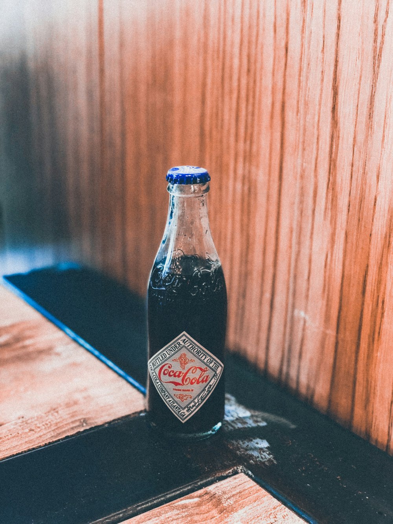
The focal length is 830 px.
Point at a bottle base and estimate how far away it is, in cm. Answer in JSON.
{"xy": [186, 435], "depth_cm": 59.9}
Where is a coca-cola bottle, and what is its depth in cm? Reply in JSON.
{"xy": [187, 316], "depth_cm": 58.5}
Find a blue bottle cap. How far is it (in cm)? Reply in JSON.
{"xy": [188, 175], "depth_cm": 55.2}
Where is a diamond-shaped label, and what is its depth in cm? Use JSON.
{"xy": [184, 375], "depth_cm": 57.9}
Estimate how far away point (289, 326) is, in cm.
66.1
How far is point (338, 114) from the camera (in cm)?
58.5
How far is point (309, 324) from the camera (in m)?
0.642
